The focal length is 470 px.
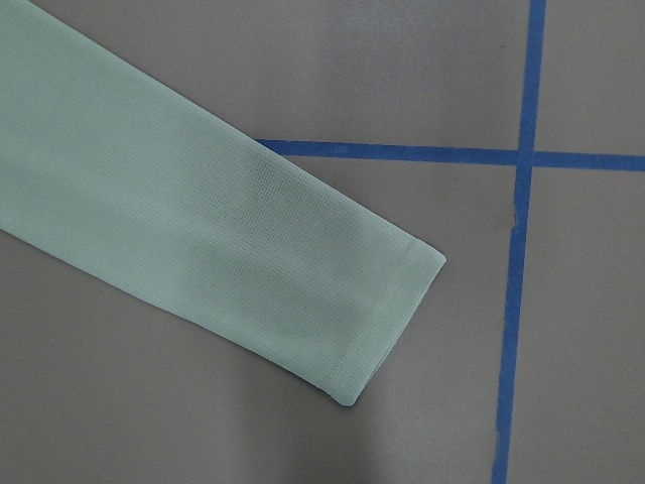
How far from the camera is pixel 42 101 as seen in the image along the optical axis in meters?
0.34

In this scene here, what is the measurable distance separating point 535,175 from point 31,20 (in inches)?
14.60

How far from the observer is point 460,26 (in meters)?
0.30

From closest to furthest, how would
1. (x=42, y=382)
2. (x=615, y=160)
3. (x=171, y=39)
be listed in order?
(x=615, y=160) < (x=171, y=39) < (x=42, y=382)

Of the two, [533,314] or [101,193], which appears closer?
[533,314]

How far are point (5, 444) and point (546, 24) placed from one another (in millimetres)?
489

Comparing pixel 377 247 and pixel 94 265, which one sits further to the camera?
pixel 94 265

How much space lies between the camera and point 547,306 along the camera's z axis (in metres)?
0.31

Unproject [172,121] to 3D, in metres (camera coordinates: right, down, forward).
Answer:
(-0.106, -0.084, 0.328)

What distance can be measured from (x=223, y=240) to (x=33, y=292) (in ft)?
0.49

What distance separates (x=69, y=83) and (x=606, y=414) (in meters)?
0.44

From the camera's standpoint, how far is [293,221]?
32.2 centimetres

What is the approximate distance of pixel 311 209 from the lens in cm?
32.0

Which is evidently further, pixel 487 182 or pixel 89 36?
pixel 89 36

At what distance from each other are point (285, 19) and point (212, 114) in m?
0.08

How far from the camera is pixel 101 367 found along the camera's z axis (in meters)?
0.34

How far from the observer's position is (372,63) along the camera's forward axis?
312 millimetres

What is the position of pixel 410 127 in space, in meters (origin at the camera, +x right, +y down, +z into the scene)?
(0.058, -0.075, 0.311)

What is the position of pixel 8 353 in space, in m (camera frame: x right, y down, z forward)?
(-0.238, 0.085, 0.350)

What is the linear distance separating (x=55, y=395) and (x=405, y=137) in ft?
1.04

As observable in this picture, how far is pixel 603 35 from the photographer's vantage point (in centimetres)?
29.6

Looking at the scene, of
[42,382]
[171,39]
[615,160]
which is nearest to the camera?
[615,160]

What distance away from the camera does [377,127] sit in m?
0.31
